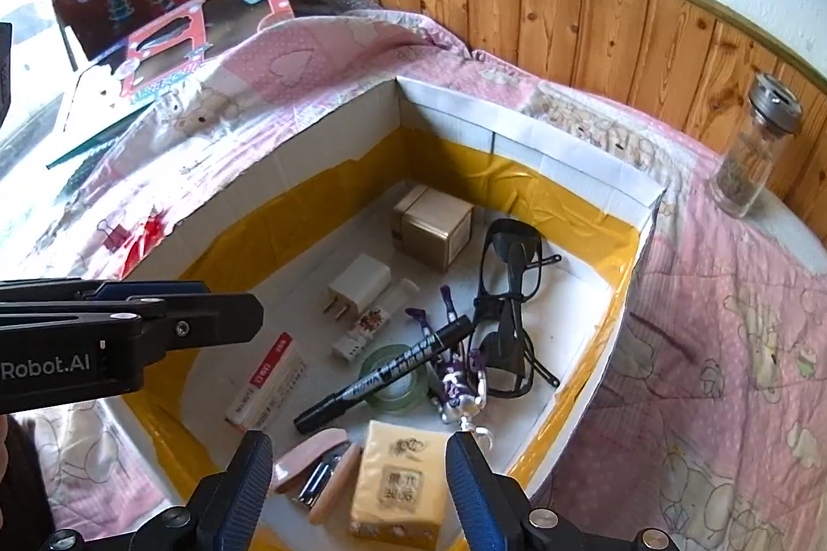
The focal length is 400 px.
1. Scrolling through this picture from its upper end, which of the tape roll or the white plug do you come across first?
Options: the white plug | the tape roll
the white plug
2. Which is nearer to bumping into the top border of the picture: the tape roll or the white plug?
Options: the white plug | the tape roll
the white plug
